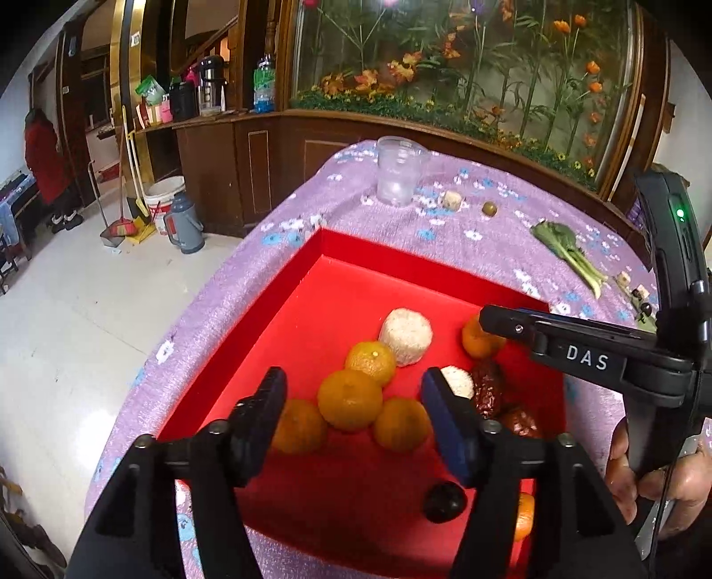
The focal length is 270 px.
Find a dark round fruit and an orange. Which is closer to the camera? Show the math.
Dark round fruit: at (443, 502), depth ≈ 10.7 cm
Orange: at (349, 399), depth ≈ 13.5 cm
Comparison: 10.7 < 13.5
Closer to the camera: dark round fruit
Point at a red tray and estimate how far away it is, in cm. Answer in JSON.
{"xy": [356, 271], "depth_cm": 25.8}
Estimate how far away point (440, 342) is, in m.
0.210
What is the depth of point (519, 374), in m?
0.192
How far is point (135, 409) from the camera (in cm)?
13.4
